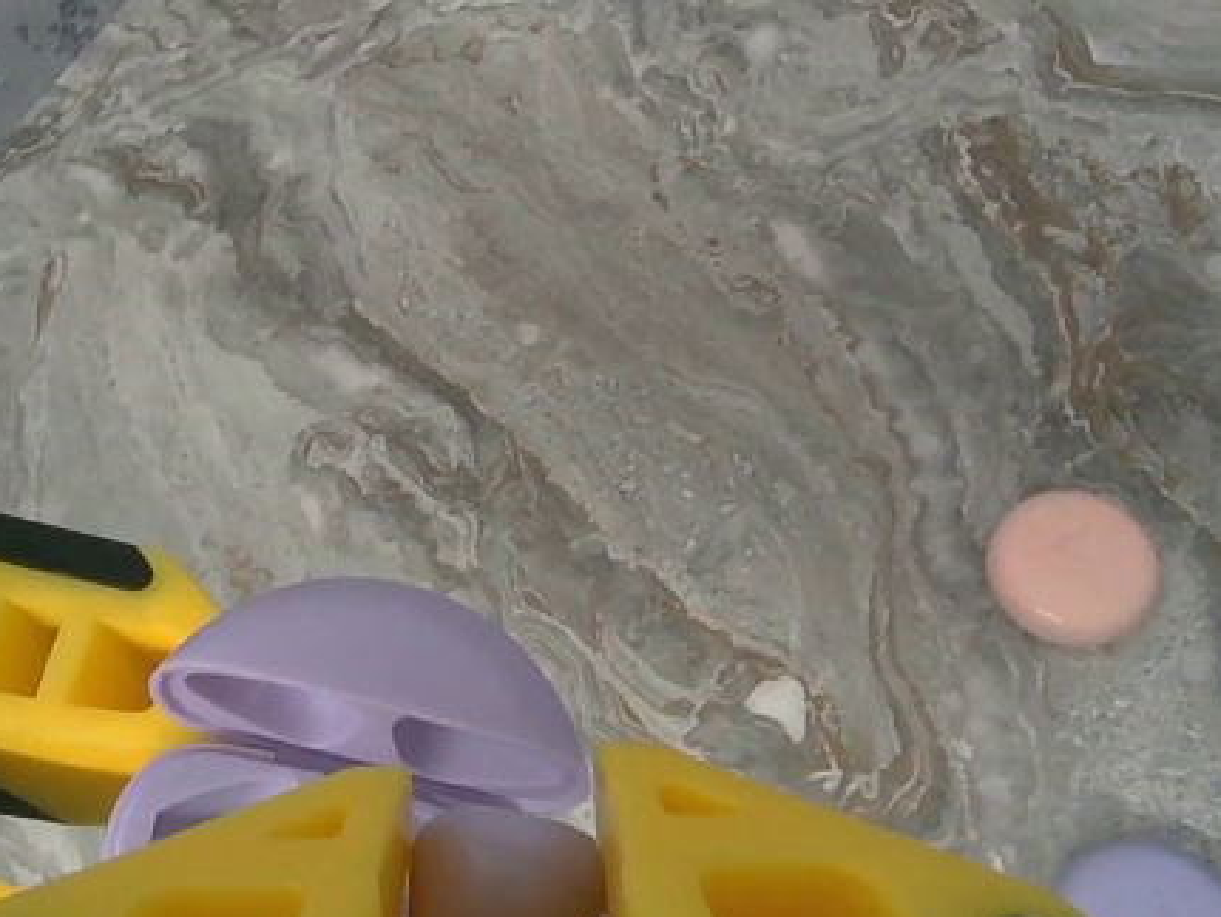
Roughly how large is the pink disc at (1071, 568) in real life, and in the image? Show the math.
Actual size ≈ 4.8 cm
Endpoints: (1017, 623), (1126, 514)
Size in pixels = √((1126 − 1017)² + (623 − 514)²) = 154 px
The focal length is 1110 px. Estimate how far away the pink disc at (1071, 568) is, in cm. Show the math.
Distance from the camera = focal length × actual size / size in pixels = 1110 × 4.8 / 154 = 34.6 cm
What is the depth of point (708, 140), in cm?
48.2
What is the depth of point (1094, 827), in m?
0.33
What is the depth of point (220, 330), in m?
0.52
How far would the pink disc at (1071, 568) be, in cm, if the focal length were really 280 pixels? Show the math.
Distance from the camera = focal length × actual size / size in pixels = 280 × 4.8 / 154 = 8.7 cm
